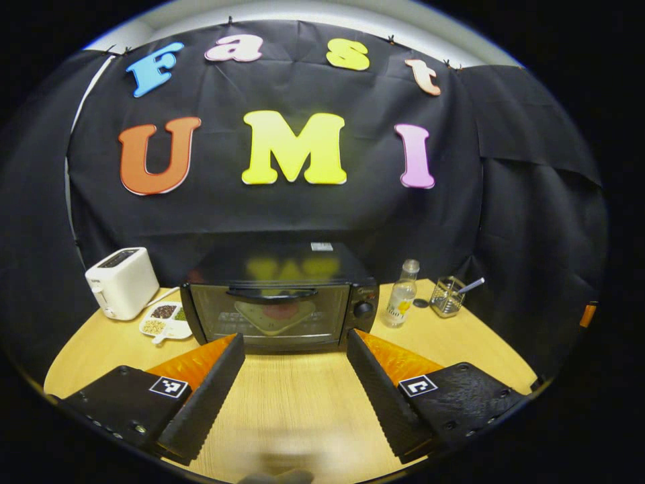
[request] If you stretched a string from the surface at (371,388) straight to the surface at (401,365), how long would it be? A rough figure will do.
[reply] 2 cm.
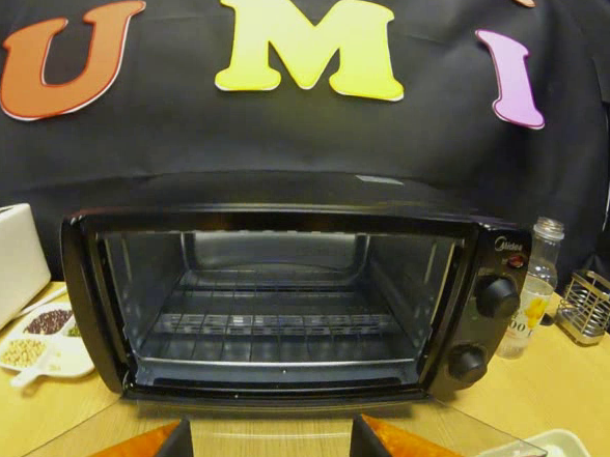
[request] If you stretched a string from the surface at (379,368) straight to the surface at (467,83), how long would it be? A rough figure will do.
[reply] 60 cm.
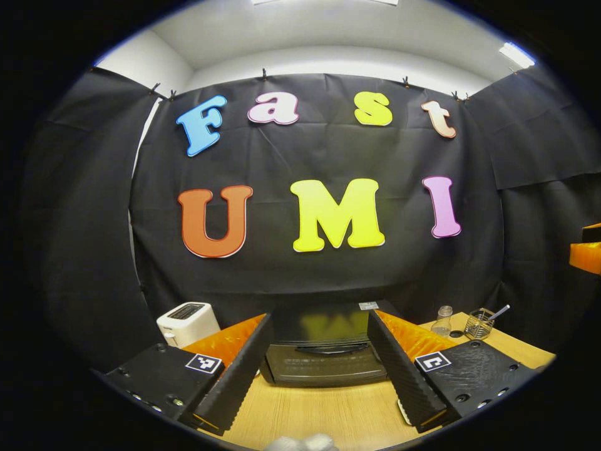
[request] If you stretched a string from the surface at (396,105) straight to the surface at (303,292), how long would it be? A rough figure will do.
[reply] 100 cm.
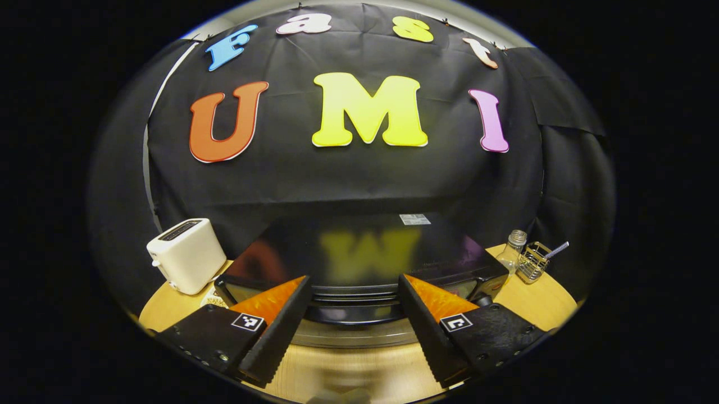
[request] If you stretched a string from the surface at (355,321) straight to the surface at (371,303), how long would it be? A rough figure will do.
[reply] 2 cm.
